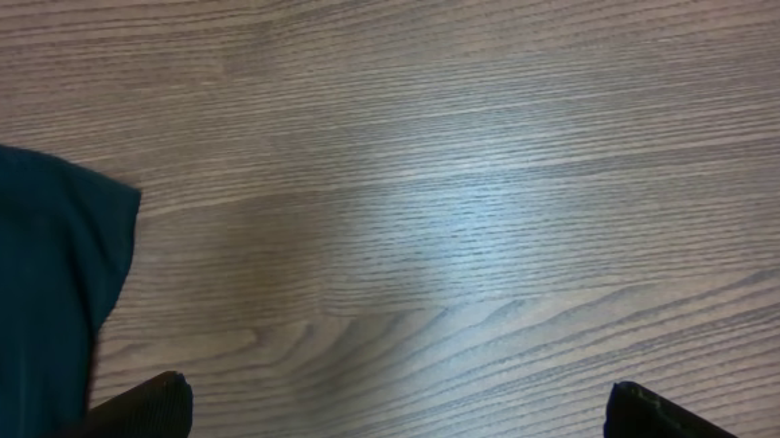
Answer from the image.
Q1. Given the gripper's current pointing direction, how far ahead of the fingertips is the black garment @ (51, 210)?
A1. 19.1 cm

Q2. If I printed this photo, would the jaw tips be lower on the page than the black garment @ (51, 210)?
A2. Yes

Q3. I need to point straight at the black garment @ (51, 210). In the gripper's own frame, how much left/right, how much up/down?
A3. Left 22.7 cm, then down 3.3 cm

